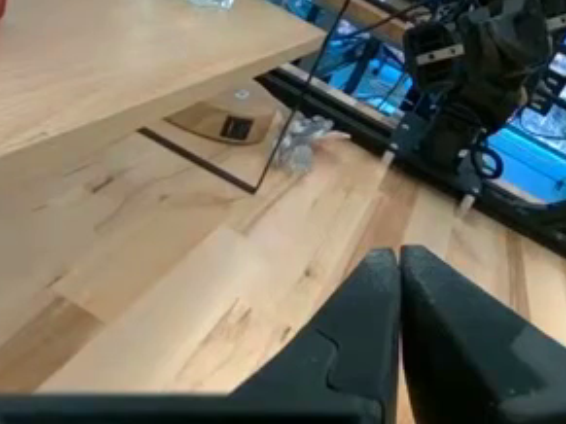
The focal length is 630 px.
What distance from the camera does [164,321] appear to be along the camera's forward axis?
0.366 m

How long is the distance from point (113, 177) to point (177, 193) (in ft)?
0.157

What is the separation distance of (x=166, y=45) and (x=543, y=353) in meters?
0.249

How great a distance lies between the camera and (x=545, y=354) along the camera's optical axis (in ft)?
0.215

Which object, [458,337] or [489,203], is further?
[489,203]

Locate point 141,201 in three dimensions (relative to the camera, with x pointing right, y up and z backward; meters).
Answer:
(-0.099, 0.009, -0.458)

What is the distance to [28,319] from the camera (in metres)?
0.327

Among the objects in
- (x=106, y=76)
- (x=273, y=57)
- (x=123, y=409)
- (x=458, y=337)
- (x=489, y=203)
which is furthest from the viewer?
(x=489, y=203)

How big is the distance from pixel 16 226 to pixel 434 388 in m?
0.348

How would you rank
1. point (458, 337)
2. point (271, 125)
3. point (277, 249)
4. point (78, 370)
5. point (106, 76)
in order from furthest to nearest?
point (271, 125) > point (277, 249) > point (78, 370) > point (106, 76) > point (458, 337)

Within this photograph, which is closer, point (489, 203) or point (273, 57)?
point (273, 57)

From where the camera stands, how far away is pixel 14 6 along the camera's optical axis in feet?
0.808

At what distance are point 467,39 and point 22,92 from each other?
46.9 centimetres

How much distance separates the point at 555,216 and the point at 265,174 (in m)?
0.373

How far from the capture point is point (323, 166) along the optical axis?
65.4 centimetres

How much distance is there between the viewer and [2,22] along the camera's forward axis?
0.749 ft

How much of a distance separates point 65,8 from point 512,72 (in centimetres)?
44.9

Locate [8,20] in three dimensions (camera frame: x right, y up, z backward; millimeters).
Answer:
(-97, 69, -231)

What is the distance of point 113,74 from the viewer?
0.230m

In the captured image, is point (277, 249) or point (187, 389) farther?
point (277, 249)

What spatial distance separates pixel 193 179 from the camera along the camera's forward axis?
0.515 meters

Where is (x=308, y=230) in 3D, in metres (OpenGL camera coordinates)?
(0.022, -0.014, -0.525)

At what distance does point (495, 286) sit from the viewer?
0.581 m
